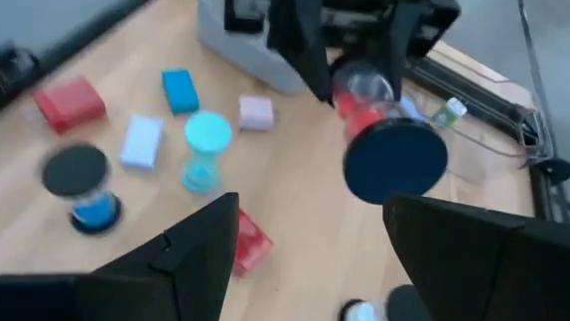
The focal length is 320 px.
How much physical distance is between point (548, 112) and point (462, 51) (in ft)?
2.625

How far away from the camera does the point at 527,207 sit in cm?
53.5

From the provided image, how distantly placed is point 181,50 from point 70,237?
0.958 feet

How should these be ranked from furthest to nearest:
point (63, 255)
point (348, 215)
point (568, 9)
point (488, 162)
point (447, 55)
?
point (568, 9)
point (447, 55)
point (488, 162)
point (348, 215)
point (63, 255)

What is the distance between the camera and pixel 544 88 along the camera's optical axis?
2618mm

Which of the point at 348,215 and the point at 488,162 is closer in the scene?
the point at 348,215

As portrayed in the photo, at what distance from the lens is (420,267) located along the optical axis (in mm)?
85

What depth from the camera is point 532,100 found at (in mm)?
704

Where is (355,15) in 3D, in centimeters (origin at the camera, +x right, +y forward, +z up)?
(5.5, 25.0, 11.4)

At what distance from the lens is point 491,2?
3186mm

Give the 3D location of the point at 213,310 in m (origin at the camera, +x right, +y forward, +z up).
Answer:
(-0.018, 0.080, -0.037)

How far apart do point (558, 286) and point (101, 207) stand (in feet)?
1.095

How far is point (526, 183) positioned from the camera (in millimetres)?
566

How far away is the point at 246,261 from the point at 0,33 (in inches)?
16.43

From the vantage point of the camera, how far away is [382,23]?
249mm

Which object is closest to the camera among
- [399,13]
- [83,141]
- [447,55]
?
[399,13]

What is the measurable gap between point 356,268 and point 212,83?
314 millimetres

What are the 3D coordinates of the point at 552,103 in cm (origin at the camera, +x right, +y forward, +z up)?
(213.8, 253.5, 45.2)

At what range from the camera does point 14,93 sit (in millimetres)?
361

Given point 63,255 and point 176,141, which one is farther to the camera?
point 176,141

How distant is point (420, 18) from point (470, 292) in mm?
229

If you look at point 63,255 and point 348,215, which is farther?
point 348,215

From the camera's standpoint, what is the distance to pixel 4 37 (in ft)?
1.294
